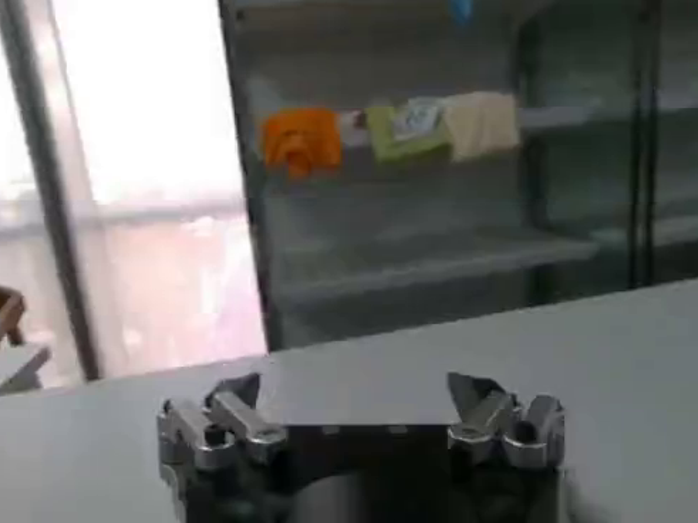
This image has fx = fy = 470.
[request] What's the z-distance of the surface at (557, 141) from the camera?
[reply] 1.43 m
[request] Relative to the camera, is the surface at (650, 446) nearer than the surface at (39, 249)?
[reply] yes
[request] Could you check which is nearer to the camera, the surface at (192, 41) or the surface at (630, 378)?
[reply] the surface at (630, 378)
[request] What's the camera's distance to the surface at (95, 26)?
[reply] 1.51 m
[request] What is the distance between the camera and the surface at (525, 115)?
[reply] 1.22 m
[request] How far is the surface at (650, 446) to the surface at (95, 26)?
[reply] 1.81 m
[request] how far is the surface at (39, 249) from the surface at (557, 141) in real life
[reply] 1.76 m
